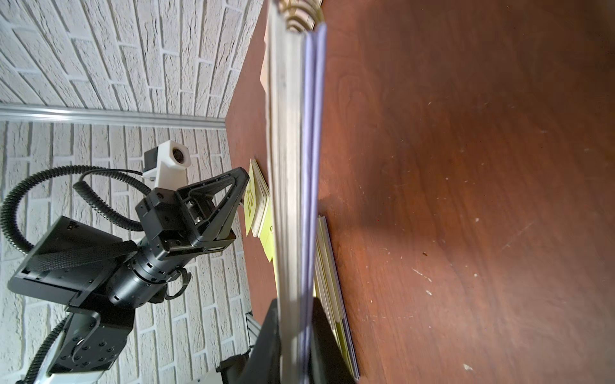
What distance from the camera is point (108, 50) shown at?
1.804ft

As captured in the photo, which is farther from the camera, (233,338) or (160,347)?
(233,338)

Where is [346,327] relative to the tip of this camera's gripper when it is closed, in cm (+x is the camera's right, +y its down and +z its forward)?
(6.6, 12.7, 20.2)

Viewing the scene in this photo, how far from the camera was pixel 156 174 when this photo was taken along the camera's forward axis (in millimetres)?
282

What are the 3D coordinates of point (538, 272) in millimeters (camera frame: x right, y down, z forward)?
(154, 50, 137)

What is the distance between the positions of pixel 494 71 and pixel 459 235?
4.48 inches

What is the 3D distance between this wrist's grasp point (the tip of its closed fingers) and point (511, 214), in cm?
15.7

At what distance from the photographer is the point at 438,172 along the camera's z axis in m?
0.185

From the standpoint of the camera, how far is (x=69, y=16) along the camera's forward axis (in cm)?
46.1

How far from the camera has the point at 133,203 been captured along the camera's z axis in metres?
0.740

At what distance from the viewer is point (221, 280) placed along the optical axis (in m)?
0.796

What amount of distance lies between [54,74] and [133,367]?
0.800 meters

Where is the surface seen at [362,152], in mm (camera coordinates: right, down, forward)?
(76, -40, 257)

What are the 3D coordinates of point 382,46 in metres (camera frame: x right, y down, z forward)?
(0.088, -0.137, 0.223)

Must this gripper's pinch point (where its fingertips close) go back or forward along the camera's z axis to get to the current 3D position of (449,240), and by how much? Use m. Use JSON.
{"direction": "forward", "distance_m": 0.086}

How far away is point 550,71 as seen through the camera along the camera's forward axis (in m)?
0.127

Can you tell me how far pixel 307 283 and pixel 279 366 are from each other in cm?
2.9

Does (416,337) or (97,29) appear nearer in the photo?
(416,337)

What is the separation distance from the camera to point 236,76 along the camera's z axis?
722 mm

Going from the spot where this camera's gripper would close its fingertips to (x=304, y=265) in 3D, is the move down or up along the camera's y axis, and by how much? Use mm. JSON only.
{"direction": "up", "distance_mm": 29}

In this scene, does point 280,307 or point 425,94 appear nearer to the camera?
point 280,307

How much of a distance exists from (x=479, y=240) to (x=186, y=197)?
29.1 centimetres

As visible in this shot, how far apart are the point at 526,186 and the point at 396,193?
0.312 ft

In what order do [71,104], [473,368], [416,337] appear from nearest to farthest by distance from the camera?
1. [473,368]
2. [416,337]
3. [71,104]

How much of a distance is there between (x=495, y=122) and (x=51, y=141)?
1061 mm

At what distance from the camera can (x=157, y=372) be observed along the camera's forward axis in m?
0.658

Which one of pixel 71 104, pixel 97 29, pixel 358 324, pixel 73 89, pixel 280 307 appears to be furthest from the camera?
pixel 71 104
